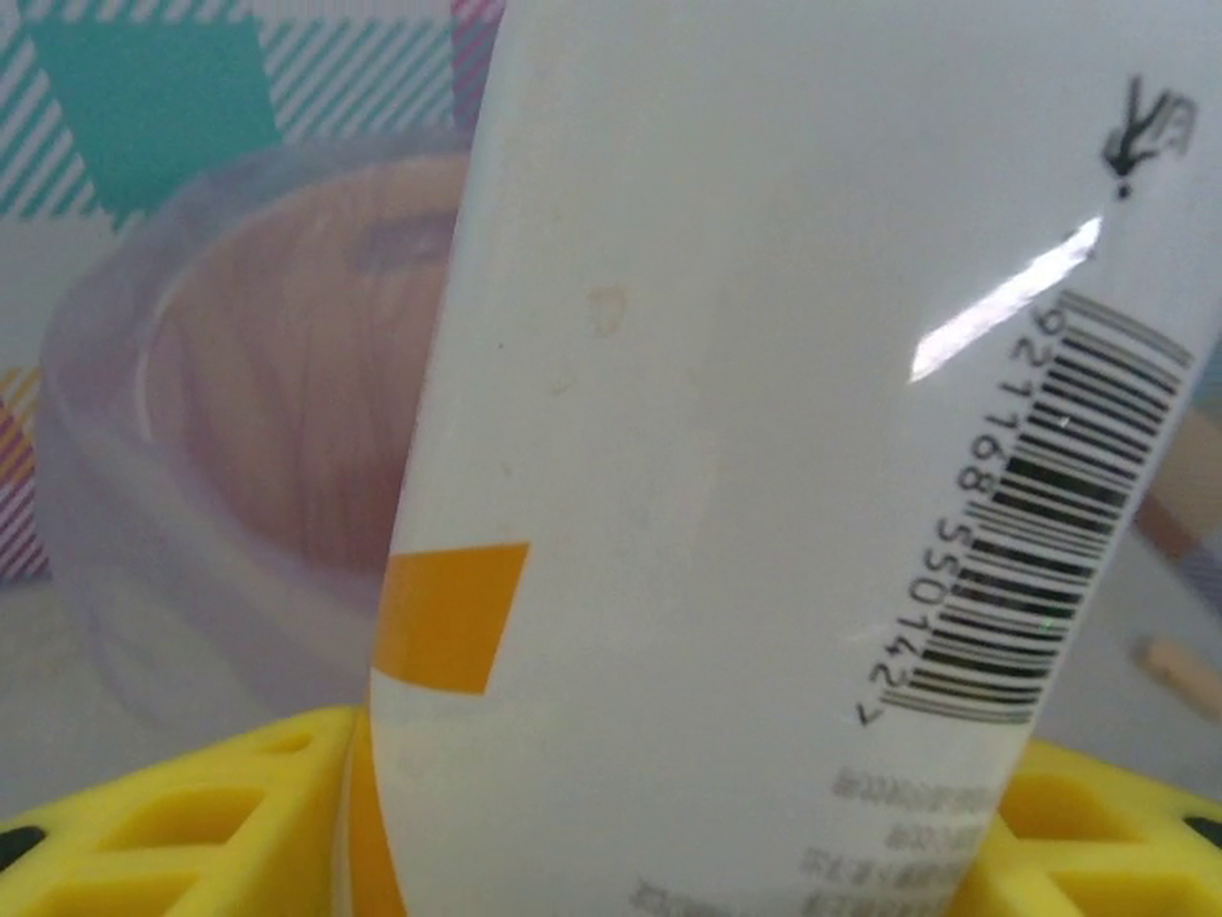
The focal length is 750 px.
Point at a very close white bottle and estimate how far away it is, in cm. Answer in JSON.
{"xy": [764, 383], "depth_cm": 5.4}
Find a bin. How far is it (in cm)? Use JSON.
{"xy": [136, 533], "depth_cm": 19.3}
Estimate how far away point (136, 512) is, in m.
0.196
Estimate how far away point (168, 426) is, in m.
0.265
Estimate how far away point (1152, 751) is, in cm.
51.8
